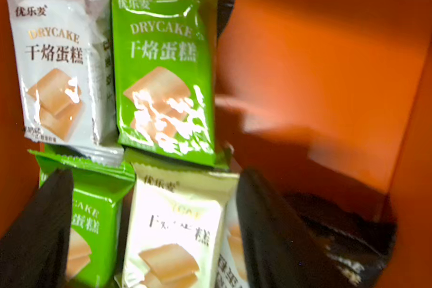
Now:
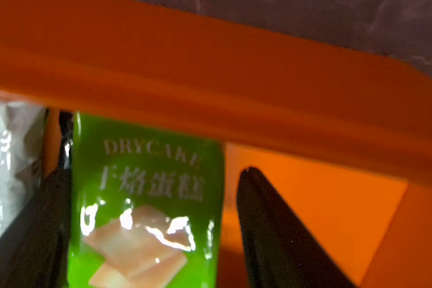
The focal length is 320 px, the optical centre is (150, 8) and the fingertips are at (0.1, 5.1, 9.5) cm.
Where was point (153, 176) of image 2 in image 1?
[163, 46]
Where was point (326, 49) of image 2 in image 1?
out of view
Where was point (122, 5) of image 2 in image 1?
out of view
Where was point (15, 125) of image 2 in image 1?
[90, 11]
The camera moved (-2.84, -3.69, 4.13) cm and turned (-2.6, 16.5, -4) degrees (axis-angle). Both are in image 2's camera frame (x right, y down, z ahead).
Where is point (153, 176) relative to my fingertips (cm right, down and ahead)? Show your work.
Match in image 1: (163, 46)
Lens distortion: small
Corrected for the turn = (163, 46) rotated by (2.6, -16.5, 4) degrees = (67, 30)
Parallax in y = 30 - 176 = -146 px
Pixels from centre = 30 - 8 = 22 px
Depth = (focal length * move down - pixels from centre * move ahead) / parallax = (320 * (-3.69) - 22 * 4.13) / (-146) = (-1180.8 - 90.86) / (-146) = -1271.66 / (-146) = 8.7 cm
Right of the camera: about 0.1 cm
Down from the camera: about 4.3 cm
From the fingertips = (right, down, depth) - fingertips = (0.1, 4.3, 8.7) - (0.1, 5.1, 9.5) = (0.0, -0.8, -0.8) cm
Between the fingers? maybe
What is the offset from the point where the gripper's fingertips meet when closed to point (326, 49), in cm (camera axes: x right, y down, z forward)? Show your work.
Match in image 1: out of view, so can't triangulate
Estimated depth: about 10.5 cm
Right of the camera = (x - centre x) * depth / focal length = (326 - 150) * 10.5 / 320 = 5.8 cm
Down from the camera = (y - centre y) * depth / focal length = (49 - 8) * 10.5 / 320 = 1.3 cm
From the fingertips = (right, down, depth) - fingertips = (5.8, 1.3, 10.5) - (0.1, 5.1, 9.5) = (5.7, -3.8, 1.0) cm
Between the fingers? no
